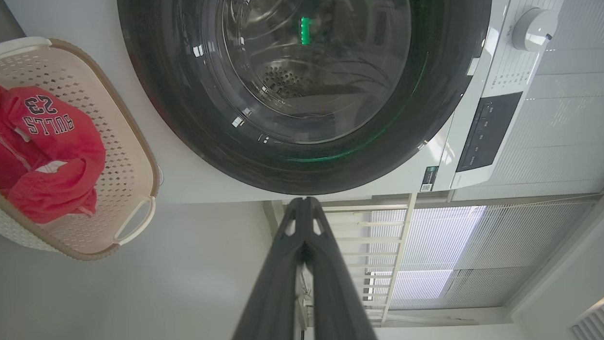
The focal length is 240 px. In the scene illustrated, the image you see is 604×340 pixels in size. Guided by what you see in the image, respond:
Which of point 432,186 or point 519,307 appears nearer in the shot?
point 432,186

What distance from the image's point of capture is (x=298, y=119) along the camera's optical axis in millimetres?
442

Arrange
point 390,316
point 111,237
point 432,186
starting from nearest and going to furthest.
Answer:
point 111,237 < point 432,186 < point 390,316

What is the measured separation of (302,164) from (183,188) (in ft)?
0.955

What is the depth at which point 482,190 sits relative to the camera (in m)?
1.653

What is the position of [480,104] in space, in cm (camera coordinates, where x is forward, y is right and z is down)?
(39.0, 29.9, -11.0)

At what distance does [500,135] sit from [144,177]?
2.266 feet

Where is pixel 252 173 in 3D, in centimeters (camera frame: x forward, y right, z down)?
(43.4, -9.1, 0.8)

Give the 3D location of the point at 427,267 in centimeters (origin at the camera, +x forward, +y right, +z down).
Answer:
(215.4, 113.4, 88.9)

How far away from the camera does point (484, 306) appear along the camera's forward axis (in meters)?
2.431

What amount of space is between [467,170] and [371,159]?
227 mm

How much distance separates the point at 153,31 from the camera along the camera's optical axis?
0.315m

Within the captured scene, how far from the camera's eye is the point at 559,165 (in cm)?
149.3

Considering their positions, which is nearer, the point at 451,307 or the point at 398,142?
the point at 398,142

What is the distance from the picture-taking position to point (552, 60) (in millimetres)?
1161

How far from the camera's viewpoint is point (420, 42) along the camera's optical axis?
323 millimetres

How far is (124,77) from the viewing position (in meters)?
0.387

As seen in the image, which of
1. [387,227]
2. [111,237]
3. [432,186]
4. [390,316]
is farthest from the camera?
[390,316]

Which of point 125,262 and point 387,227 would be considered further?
point 387,227

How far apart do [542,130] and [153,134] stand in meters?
1.977

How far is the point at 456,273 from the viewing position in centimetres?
217.5

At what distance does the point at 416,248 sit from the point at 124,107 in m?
2.220

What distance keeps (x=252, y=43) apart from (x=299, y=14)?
0.089 m
